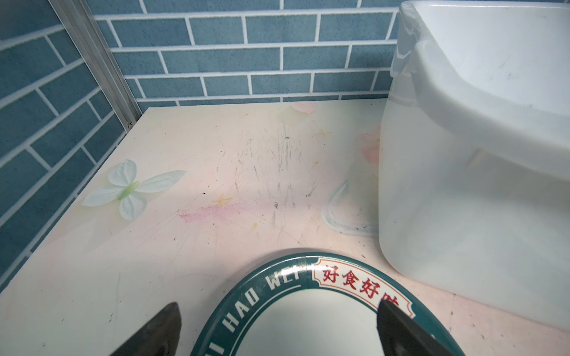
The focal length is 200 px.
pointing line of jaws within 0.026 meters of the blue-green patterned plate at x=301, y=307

No

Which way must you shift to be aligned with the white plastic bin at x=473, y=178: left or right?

Hmm, right.

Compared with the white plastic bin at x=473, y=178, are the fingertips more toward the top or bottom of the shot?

The fingertips are nearer the bottom of the shot than the white plastic bin at x=473, y=178.

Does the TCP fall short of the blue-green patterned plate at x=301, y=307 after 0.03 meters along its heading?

Yes

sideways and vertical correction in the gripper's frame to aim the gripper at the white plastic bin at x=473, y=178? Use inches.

The gripper should go 3.5 inches to the right and 2.1 inches up.

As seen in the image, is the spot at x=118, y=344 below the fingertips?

Yes.

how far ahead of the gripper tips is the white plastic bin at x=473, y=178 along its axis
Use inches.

0.8 inches in the pointing direction.

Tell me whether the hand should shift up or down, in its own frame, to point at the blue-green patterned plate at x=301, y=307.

Shift down.

